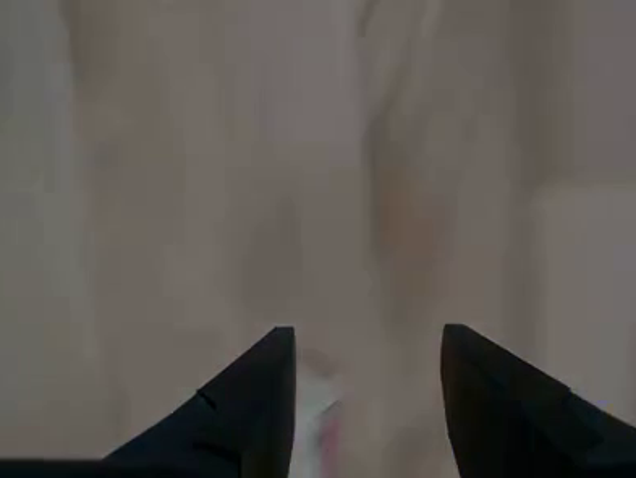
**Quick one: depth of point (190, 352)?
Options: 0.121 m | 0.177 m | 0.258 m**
0.177 m

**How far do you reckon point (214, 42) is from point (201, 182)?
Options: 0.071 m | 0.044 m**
0.044 m

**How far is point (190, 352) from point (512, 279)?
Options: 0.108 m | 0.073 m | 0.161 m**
0.108 m

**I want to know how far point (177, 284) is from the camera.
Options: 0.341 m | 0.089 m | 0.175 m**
0.175 m

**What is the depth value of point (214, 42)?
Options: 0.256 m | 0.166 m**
0.166 m

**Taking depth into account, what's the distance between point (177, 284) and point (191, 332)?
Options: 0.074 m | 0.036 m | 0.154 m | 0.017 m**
0.017 m

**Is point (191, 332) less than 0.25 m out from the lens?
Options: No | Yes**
Yes

